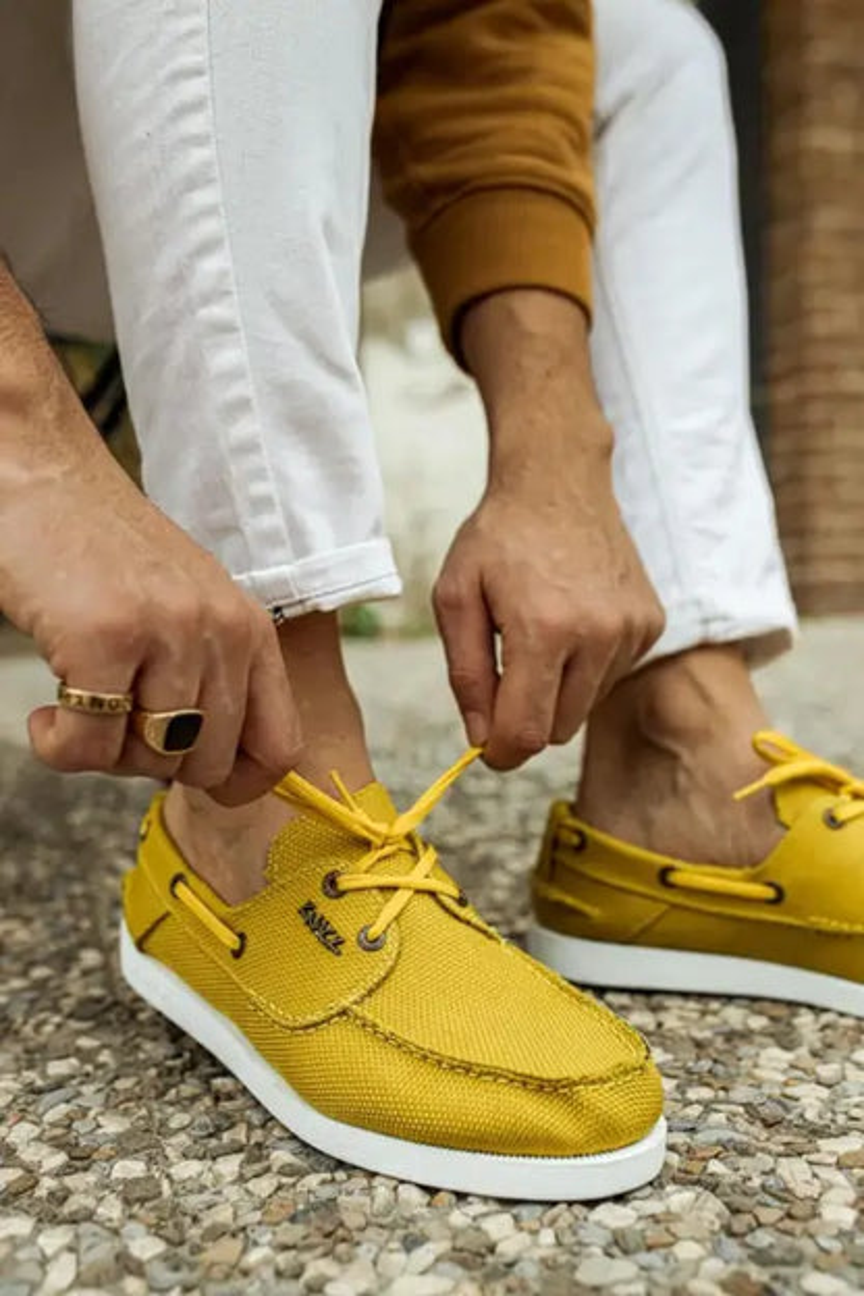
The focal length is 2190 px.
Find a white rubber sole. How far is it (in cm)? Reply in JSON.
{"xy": [383, 1145], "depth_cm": 90.8}
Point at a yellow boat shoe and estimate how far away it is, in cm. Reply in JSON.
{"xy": [391, 1010], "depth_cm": 92.8}
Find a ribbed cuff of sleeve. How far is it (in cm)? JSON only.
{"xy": [503, 252], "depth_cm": 111.5}
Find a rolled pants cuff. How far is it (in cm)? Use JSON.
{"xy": [325, 580], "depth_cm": 96.2}
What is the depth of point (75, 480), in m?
0.876
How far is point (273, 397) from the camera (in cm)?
95.5
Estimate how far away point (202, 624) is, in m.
0.858
